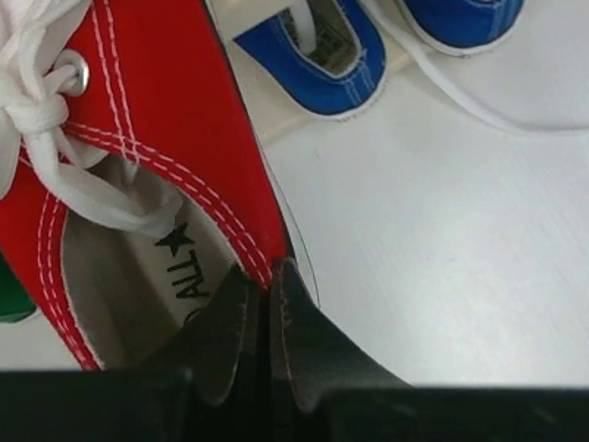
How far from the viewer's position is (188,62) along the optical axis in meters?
0.127

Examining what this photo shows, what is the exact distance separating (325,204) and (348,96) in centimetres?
10.2

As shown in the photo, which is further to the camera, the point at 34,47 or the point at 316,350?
the point at 34,47

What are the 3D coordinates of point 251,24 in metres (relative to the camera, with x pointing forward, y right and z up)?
(0.195, -0.015, 0.068)

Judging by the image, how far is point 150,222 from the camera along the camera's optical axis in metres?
0.133

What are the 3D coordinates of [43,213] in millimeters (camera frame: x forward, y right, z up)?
(127, -57, 2)

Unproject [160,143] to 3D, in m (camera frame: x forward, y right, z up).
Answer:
(0.123, -0.029, 0.017)

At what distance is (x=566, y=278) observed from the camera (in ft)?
1.266

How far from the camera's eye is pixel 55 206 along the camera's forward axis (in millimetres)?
126

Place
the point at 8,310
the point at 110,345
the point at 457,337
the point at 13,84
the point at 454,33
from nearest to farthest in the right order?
the point at 13,84, the point at 110,345, the point at 454,33, the point at 8,310, the point at 457,337

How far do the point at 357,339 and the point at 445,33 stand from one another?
21.4cm

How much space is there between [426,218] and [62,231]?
1.009 ft

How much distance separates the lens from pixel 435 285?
40.2 cm

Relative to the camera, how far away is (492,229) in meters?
0.393

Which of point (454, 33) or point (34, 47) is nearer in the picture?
point (34, 47)

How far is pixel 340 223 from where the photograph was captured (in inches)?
16.21

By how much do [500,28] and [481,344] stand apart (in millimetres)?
206

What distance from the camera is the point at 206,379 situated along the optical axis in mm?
75

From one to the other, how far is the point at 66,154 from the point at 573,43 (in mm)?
360

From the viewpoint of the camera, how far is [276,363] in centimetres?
8.3

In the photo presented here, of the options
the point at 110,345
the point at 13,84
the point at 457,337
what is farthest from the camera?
the point at 457,337

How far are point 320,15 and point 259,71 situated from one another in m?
0.083

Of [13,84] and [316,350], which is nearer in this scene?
[316,350]
